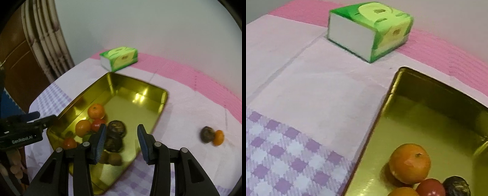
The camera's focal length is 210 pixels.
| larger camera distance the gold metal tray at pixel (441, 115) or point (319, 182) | The gold metal tray at pixel (441, 115). |
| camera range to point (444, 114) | 29 cm. |
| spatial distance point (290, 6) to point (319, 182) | 46 cm. |
